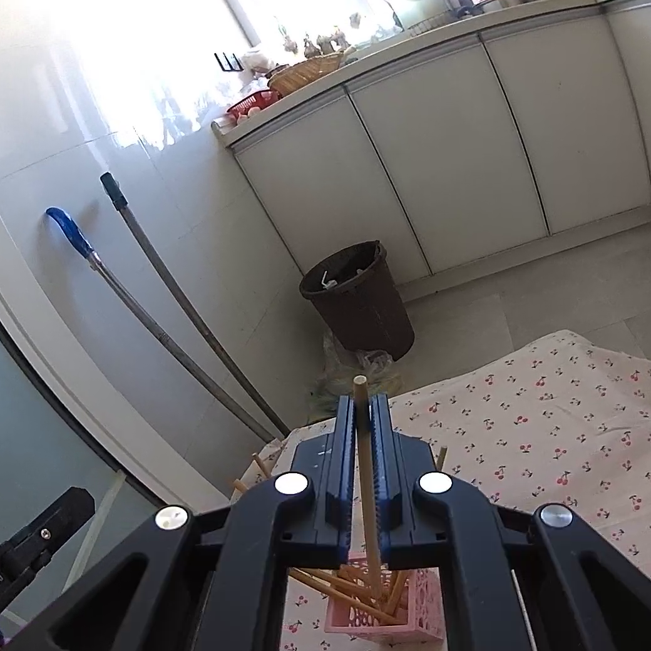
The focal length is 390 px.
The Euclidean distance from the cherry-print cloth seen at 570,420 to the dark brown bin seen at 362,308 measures 660 millimeters.
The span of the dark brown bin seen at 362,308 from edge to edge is 213 millimeters.
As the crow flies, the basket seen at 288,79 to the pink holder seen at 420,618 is 1269 millimeters.
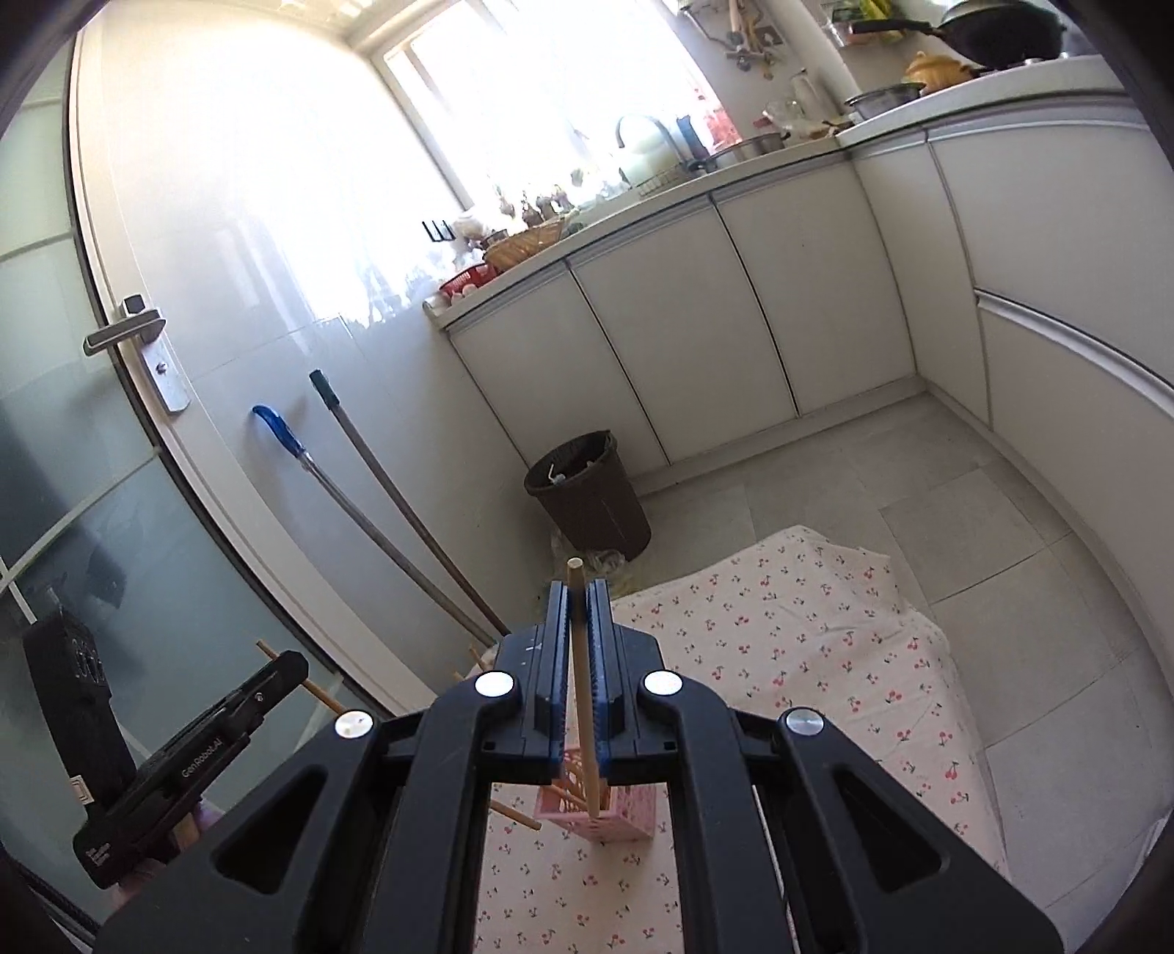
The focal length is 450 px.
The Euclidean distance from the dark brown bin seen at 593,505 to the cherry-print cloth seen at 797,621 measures 663 millimeters.
